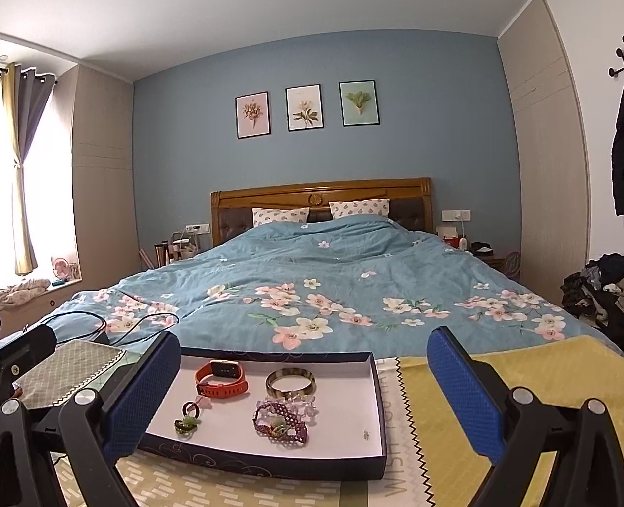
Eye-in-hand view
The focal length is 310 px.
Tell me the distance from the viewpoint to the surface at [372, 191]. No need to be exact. Around 226 cm.
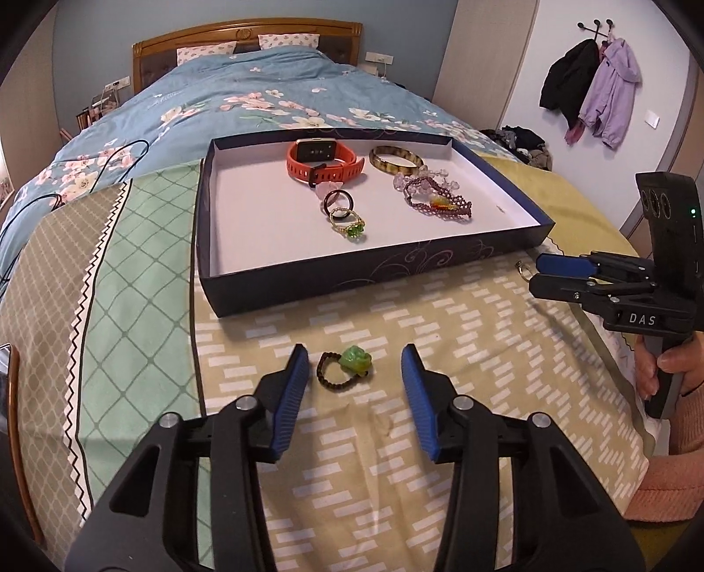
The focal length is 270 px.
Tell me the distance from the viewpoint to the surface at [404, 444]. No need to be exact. Around 11 cm.
